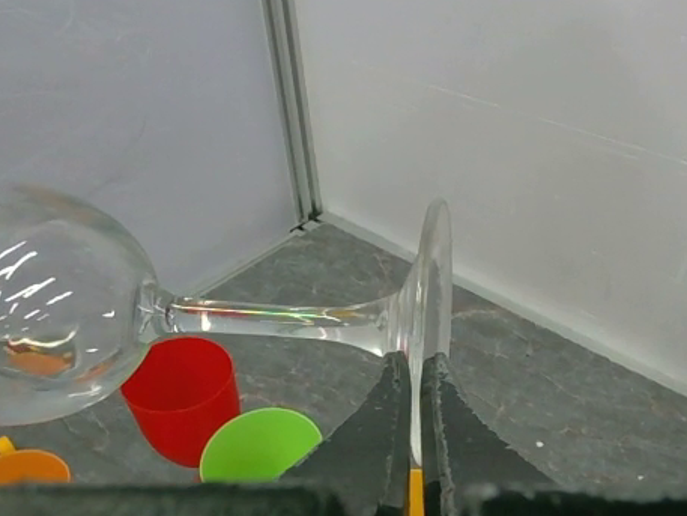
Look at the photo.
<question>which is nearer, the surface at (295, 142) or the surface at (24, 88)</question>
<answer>the surface at (24, 88)</answer>
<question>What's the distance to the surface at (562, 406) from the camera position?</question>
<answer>647 mm</answer>
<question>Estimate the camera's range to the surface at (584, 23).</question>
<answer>583 mm</answer>
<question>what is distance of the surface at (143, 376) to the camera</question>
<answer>541 mm</answer>
